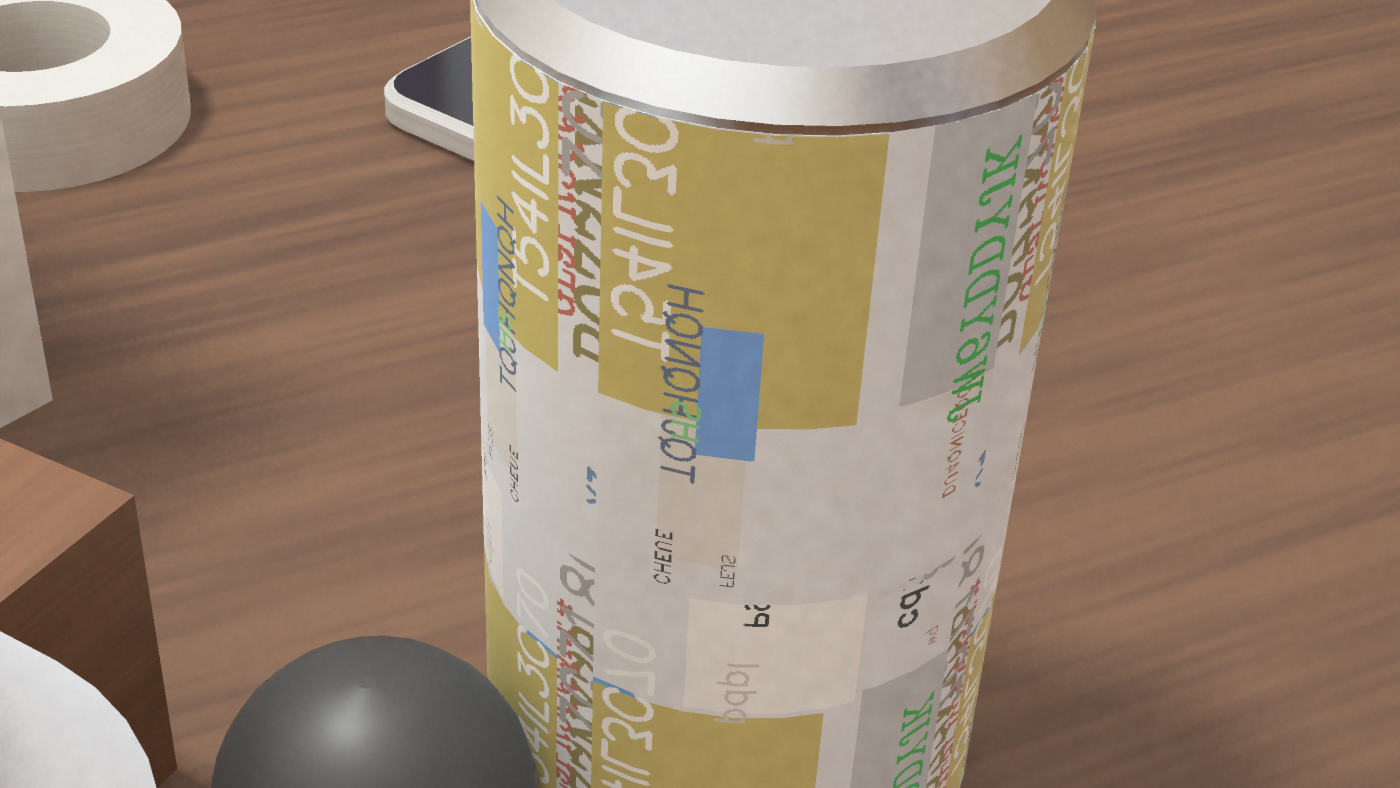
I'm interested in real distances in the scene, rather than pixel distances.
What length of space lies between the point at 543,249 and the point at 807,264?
2.9cm

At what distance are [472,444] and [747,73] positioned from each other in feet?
0.525

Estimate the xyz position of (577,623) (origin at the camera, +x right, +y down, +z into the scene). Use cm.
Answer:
(-1.4, 2.7, 23.3)

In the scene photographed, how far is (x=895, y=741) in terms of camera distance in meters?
0.243

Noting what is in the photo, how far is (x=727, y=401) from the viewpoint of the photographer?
20.6cm

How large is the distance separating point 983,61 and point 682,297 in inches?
1.46

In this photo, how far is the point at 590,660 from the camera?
235 millimetres

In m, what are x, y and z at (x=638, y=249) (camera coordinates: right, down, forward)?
(-0.006, -0.014, 0.198)

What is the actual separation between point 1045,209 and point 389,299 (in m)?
0.186

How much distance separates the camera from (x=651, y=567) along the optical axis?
8.72 inches

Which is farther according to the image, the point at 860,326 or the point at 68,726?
the point at 860,326

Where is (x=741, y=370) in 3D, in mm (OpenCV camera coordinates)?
(4, -2, 203)

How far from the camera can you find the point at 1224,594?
31.5 centimetres

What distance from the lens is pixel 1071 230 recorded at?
0.401 meters

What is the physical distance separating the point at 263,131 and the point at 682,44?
0.247 metres

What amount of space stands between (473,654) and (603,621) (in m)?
0.072

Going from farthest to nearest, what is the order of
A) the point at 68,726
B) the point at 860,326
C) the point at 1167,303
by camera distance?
the point at 1167,303
the point at 860,326
the point at 68,726

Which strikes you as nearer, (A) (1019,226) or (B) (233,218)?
(A) (1019,226)

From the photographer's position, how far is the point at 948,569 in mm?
231

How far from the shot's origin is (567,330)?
0.210 meters

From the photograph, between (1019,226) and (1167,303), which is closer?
(1019,226)

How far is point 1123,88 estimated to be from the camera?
1.482 feet

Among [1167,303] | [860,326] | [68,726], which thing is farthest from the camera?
[1167,303]
